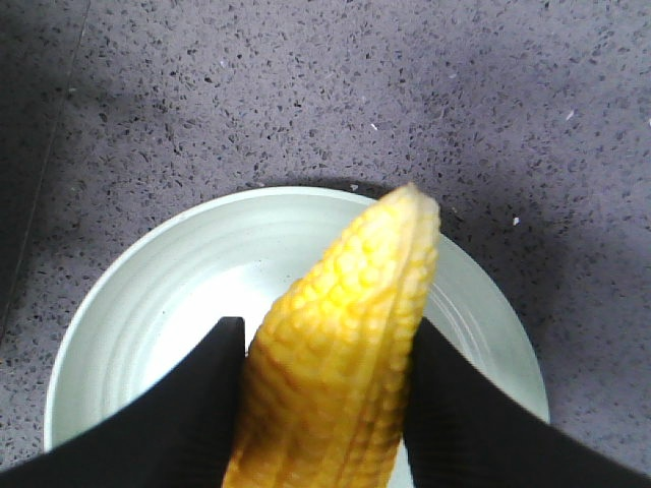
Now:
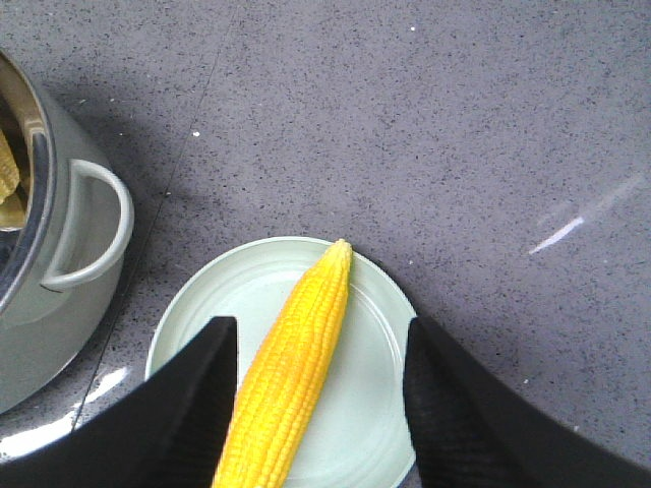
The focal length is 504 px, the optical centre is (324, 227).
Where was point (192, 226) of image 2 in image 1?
[119, 152]
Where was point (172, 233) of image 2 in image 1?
[85, 166]
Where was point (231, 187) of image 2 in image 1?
[184, 76]
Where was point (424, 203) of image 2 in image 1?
[553, 105]
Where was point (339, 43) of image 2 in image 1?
out of view
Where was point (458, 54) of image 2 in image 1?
out of view
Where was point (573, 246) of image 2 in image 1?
out of view
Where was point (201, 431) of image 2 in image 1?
on the gripper
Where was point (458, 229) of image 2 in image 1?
[614, 156]
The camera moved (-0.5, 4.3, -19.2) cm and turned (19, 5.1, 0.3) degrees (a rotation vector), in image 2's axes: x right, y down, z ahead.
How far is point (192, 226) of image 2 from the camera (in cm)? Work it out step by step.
Match in image 1: (119, 152)
Lens distortion: small
With the camera's turn undone = (119, 152) rotated by (-19, -5.1, -0.3) degrees = (63, 323)
Parallax in x = 63 − 192 = -129 px
Pixels from centre = 63 − 324 = -261 px
Depth = (focal length × move right − pixels from centre × move ahead) / parallax = (504 × (-0.5) − (-261) × (-19.2)) / (-129) = (-252 − 5011.2) / (-129) = -5263.2 / (-129) = 40.8 cm
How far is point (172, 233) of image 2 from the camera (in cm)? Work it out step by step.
Match in image 1: (85, 166)
Lens distortion: small
With the camera's turn undone = (85, 166) rotated by (-19, -5.1, -0.3) degrees = (23, 338)
Parallax in x = 23 − 172 = -149 px
Pixels from centre = 23 − 324 = -301 px
Depth = (focal length × move right − pixels from centre × move ahead) / parallax = (504 × (-0.5) − (-301) × (-19.2)) / (-149) = (-252 − 5779.2) / (-149) = -6031.2 / (-149) = 40.5 cm
